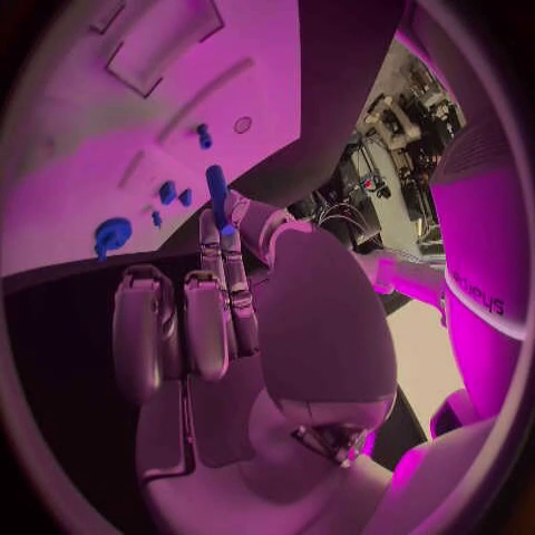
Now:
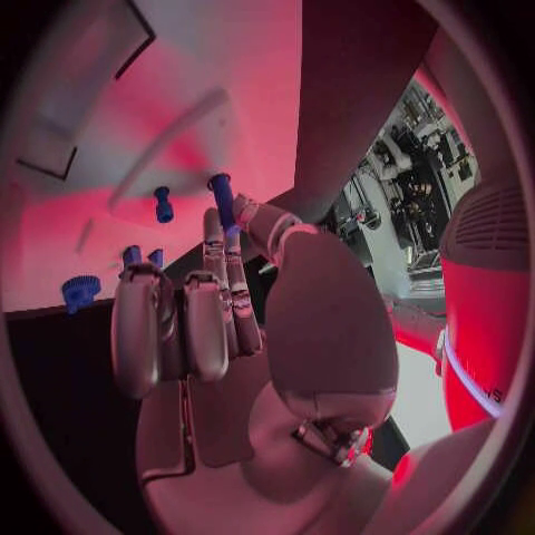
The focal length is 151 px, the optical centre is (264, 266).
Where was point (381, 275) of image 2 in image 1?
[390, 246]
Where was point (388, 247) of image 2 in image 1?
[397, 218]
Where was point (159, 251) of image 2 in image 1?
[189, 192]
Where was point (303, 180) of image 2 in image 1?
[308, 132]
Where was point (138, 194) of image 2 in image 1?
[184, 130]
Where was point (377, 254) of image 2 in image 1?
[385, 223]
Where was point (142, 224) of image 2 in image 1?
[180, 161]
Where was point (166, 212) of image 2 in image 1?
[208, 139]
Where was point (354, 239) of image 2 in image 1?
[363, 205]
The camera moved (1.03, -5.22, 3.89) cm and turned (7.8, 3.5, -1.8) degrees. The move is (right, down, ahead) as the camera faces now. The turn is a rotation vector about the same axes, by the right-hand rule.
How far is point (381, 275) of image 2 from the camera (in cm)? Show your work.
Match in image 1: (390, 246)
Lens distortion: too large to triangulate
Estimated depth: about 210.3 cm
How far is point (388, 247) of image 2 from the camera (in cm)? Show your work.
Match in image 1: (397, 218)
Lens distortion: too large to triangulate
Estimated depth: about 206.9 cm
